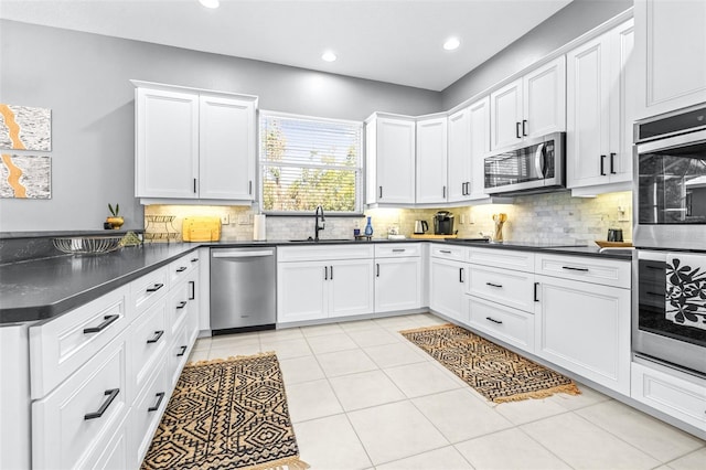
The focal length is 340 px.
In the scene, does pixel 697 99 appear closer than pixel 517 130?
Yes

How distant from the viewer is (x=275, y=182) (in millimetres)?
4180

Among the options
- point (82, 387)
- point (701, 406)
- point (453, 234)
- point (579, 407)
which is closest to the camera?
point (82, 387)

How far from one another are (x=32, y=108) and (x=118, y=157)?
82 cm

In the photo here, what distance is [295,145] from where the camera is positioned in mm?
4273

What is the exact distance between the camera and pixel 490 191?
3508mm

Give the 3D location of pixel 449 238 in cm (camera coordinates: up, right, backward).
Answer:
(-5, 120, -421)

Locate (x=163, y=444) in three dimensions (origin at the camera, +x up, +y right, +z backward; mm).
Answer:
(-1044, -945, -1686)

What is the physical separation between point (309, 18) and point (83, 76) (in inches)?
95.4

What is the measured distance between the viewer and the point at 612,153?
2.44 metres

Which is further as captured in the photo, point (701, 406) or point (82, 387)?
point (701, 406)

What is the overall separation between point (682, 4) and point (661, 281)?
143 cm

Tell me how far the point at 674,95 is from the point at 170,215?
167 inches

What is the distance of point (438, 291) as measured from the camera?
3.88 m

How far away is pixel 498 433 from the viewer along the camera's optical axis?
1.78 m

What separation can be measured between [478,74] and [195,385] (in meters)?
4.50

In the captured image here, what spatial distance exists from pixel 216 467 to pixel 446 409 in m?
1.26

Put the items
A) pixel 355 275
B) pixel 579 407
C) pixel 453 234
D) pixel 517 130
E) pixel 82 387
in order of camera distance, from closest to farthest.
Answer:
pixel 82 387 < pixel 579 407 < pixel 517 130 < pixel 355 275 < pixel 453 234

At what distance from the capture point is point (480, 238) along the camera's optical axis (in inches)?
162

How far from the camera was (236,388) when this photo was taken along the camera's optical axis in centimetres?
225

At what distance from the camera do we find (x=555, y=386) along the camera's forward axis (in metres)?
2.27

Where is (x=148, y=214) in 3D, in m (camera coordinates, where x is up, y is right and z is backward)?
(0.22, -2.22, -3.67)

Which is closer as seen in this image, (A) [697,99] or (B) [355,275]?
(A) [697,99]
